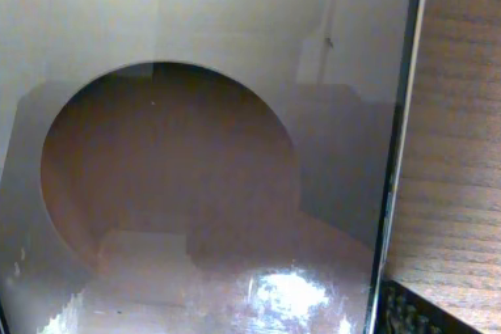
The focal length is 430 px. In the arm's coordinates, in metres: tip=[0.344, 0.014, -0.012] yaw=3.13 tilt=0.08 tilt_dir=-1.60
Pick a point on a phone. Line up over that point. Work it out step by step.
Phone: pixel (168, 55)
Spot straight below the gripper: (192, 303)
Offset right in the image: about -0.004 m
Offset up in the image: about 0.056 m
Image right, in the arm's axes = (cos(yaw), sin(yaw)) = (cos(3.13), sin(3.13)) = (-1.000, 0.012)
Image up, in the arm's axes = (-sin(yaw), cos(yaw)) = (-0.012, -1.000)
Move = offset right * image right + offset up * image up = -0.004 * (-1.000, 0.012) + 0.056 * (-0.012, -1.000) = (0.003, -0.056) m
Target = tip + move = (0.344, 0.014) + (0.003, -0.056) = (0.347, -0.042) m
Distance to move = sqrt(0.003^2 + (-0.056)^2) = 0.056 m
Lined up to begin with (within 0.02 m)? 0.056 >= 0.02, so no
